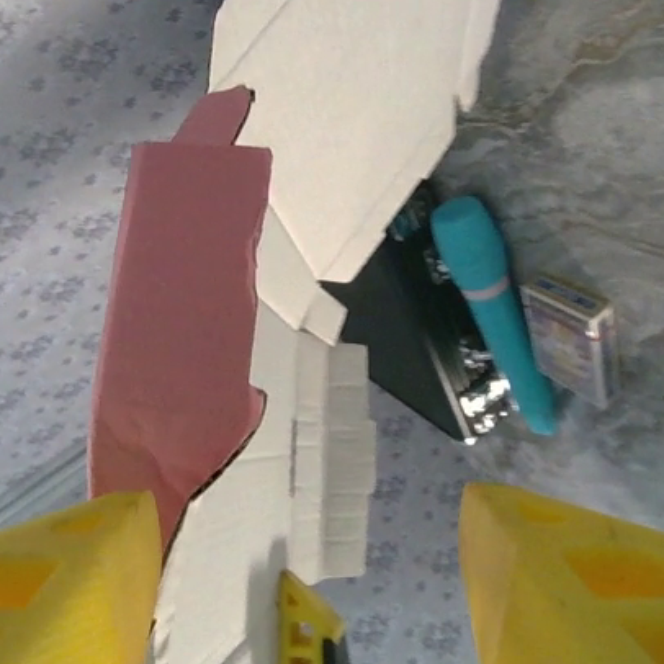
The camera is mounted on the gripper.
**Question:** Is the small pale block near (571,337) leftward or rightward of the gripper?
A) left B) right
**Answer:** B

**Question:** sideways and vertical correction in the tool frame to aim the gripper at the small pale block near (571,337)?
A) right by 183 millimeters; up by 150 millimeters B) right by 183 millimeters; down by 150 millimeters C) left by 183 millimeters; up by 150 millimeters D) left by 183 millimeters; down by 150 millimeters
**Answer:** B

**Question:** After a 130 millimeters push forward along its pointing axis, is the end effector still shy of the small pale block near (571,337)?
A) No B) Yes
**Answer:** B

